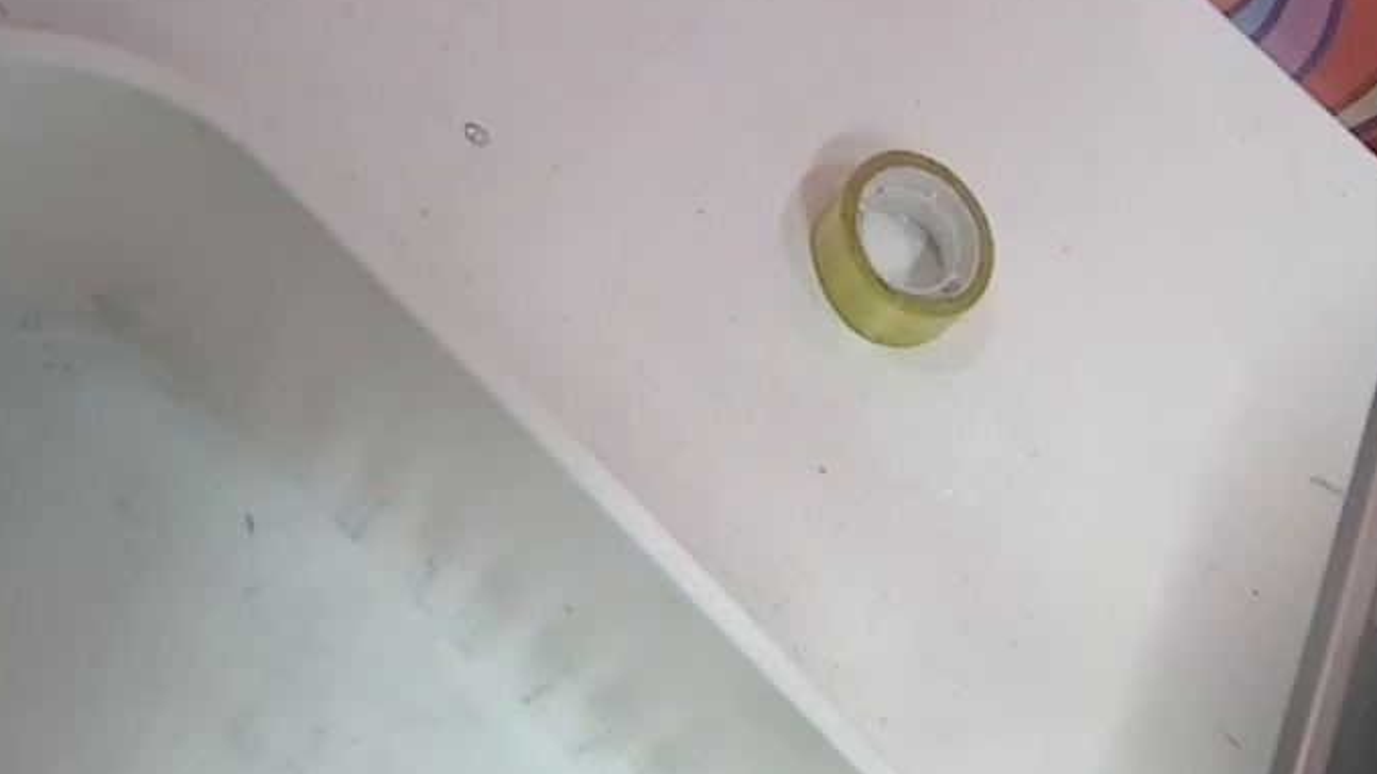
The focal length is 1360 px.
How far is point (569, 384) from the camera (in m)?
0.300
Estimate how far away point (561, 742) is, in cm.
27.2
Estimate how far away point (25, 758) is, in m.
0.231
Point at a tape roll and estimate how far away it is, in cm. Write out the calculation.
Location: (894, 240)
Opposite edges: (838, 314), (964, 187)
Size in the image = sqrt((964 - 838)^2 + (314 - 187)^2) = 179 px
Actual size ≈ 4.8 cm
Depth = focal length * actual size / size in the image = 1360 * 4.8 / 179 = 36.5 cm
